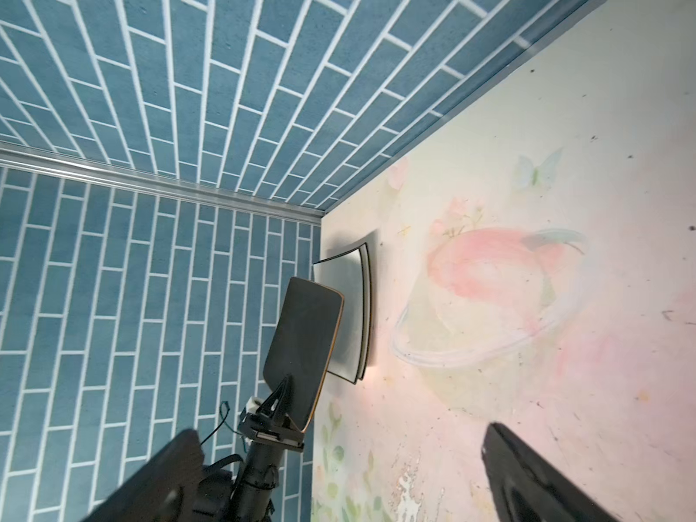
If I'm looking through this camera, how far away is the point at (26,319) (inches)? A rough figure will do.
20 inches.
which of the point at (374,417) and the point at (441,245) does the camera see from farther away
The point at (374,417).
Need depth of the point at (310,276) from the camera. Answer in inches. A rough figure will do.
31 inches.
I need to know which of the point at (386,301) and the point at (663,170) is farther from the camera.
The point at (386,301).
